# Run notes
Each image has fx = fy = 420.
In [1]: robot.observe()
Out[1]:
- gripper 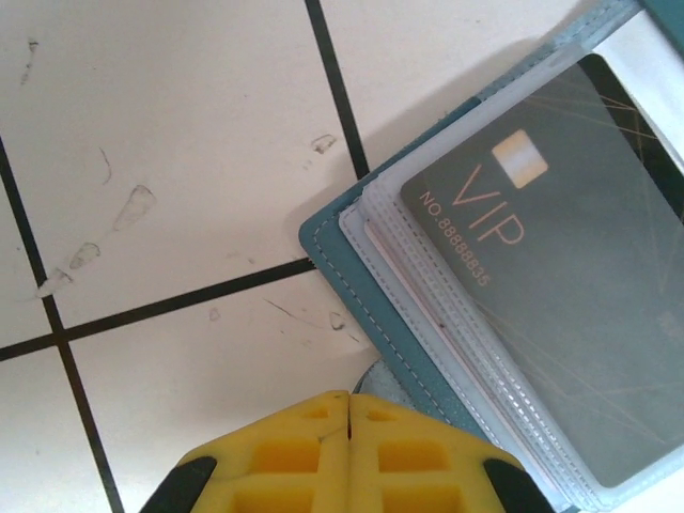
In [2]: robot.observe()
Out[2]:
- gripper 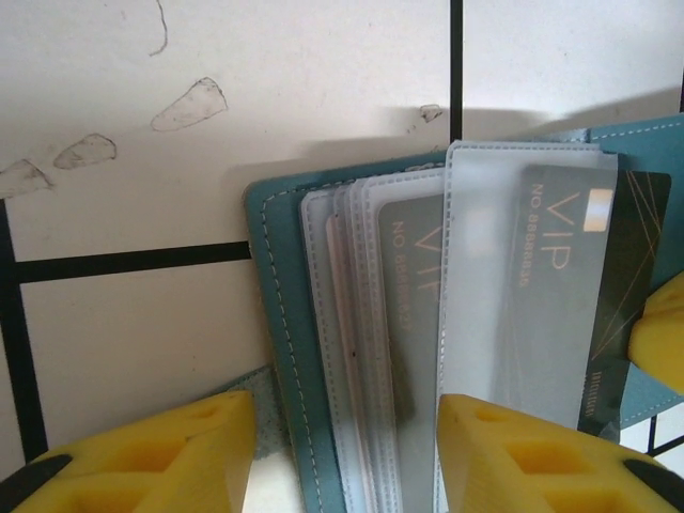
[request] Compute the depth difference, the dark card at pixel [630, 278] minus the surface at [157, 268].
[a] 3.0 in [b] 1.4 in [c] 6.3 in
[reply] [b] 1.4 in
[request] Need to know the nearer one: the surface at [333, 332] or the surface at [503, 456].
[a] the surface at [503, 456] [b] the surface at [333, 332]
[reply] [a] the surface at [503, 456]
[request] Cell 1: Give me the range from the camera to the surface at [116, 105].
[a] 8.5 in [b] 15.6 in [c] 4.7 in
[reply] [c] 4.7 in
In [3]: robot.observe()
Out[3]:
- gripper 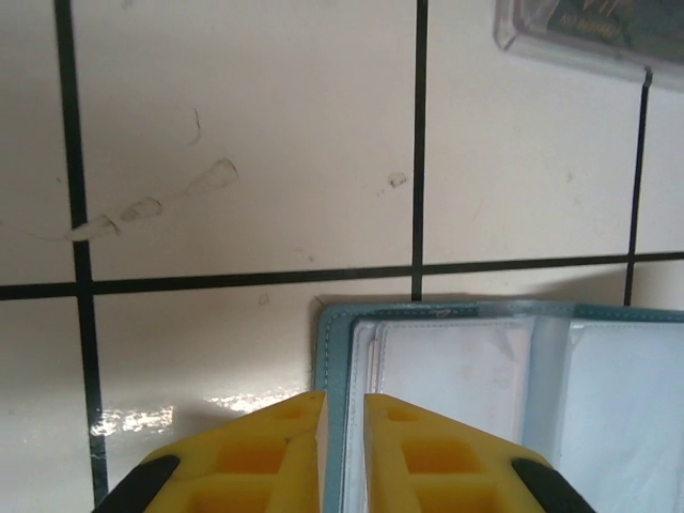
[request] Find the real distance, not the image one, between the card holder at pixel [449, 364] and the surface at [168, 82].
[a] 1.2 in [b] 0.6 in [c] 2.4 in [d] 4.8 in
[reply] [d] 4.8 in
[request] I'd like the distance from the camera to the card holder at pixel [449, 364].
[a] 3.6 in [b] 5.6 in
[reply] [b] 5.6 in
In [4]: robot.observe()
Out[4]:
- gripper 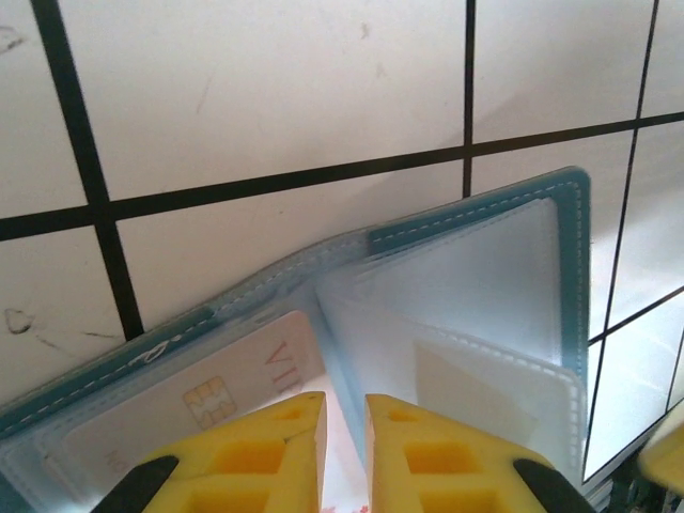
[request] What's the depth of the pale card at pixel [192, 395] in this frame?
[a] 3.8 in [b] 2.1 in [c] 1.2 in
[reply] [a] 3.8 in
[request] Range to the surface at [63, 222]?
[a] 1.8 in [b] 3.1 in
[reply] [b] 3.1 in
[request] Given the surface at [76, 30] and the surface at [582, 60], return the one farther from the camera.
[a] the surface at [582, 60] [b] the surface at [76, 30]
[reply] [a] the surface at [582, 60]
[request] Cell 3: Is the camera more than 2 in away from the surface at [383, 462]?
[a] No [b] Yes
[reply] [b] Yes
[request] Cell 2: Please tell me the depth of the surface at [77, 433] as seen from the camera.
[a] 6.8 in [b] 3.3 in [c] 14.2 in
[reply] [b] 3.3 in
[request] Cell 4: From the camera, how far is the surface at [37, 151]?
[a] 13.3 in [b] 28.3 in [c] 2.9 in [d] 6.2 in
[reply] [c] 2.9 in
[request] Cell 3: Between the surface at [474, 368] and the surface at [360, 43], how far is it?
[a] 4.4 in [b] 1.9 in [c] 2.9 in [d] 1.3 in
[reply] [a] 4.4 in
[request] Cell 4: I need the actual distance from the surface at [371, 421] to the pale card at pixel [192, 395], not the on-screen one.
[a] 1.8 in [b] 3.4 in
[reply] [a] 1.8 in
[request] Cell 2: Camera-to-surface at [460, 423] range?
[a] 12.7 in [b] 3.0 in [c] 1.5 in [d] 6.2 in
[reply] [b] 3.0 in
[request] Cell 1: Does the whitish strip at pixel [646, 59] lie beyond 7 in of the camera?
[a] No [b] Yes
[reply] [a] No
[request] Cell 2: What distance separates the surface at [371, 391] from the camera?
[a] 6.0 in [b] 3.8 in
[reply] [b] 3.8 in
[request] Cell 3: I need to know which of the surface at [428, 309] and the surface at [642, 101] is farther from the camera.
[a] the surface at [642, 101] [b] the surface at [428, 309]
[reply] [a] the surface at [642, 101]
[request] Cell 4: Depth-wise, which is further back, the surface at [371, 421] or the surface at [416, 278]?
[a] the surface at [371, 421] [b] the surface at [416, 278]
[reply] [b] the surface at [416, 278]
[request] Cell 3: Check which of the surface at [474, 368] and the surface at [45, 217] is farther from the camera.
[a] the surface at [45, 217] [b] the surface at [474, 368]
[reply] [b] the surface at [474, 368]
